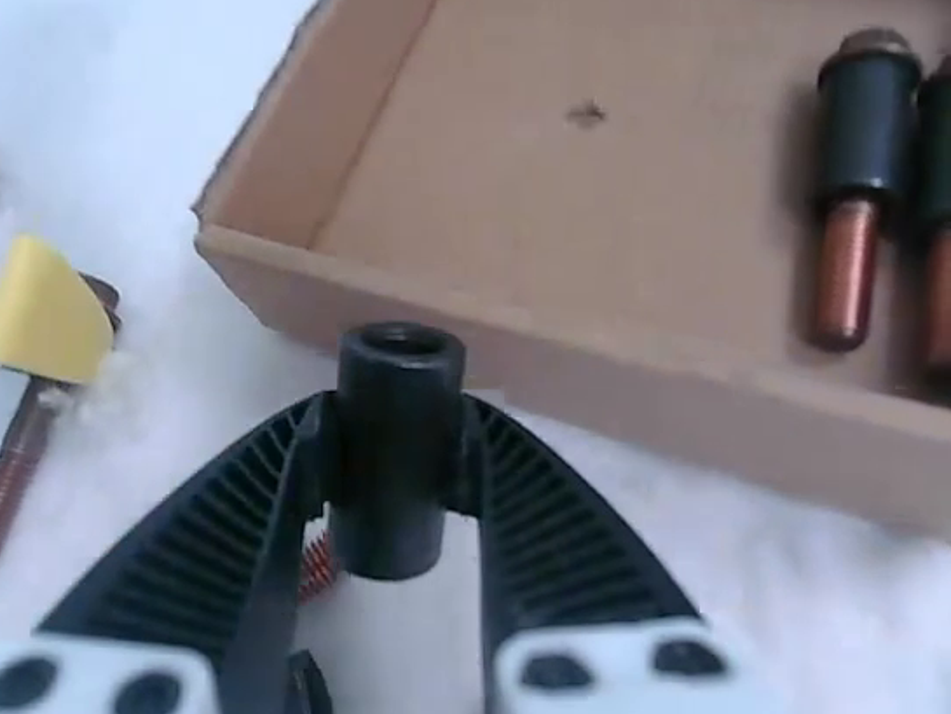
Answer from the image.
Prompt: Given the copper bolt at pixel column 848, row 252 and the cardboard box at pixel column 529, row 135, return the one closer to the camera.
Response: the copper bolt

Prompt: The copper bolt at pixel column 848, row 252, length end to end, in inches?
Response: 1.3 inches

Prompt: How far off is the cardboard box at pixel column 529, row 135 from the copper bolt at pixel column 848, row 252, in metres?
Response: 0.082 metres

